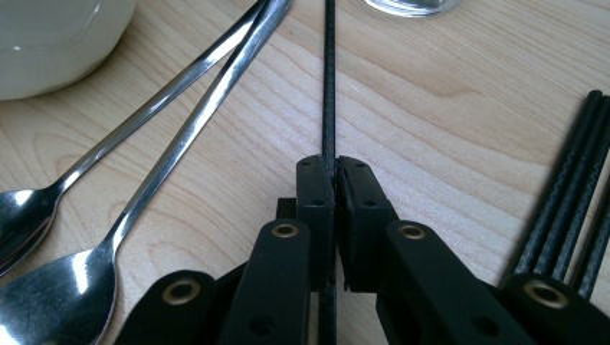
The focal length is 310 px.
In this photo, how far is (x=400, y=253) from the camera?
64mm

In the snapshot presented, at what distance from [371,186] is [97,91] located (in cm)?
11.7

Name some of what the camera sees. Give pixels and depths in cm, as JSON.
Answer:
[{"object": "thin black chopstick", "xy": [330, 86], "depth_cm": 13.0}]

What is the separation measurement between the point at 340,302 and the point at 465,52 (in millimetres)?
122

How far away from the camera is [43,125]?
12.0 cm

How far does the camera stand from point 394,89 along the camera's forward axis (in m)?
0.13

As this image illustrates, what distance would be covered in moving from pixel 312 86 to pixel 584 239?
0.11 m

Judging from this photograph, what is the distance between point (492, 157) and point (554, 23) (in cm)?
8.5

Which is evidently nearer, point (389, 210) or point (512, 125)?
point (389, 210)

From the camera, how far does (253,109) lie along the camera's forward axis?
12.6cm

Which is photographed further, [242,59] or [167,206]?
[242,59]

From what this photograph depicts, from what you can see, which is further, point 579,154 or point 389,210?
point 579,154

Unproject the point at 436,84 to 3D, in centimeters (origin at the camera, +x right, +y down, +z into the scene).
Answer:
(5.7, -3.8, 13.3)

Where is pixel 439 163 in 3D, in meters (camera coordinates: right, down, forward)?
(0.052, -0.004, 0.119)

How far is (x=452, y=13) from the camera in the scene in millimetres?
149

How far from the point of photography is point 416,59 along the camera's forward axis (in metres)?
0.14

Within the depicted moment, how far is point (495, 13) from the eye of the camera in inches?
5.89

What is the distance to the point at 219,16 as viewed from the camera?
0.472ft
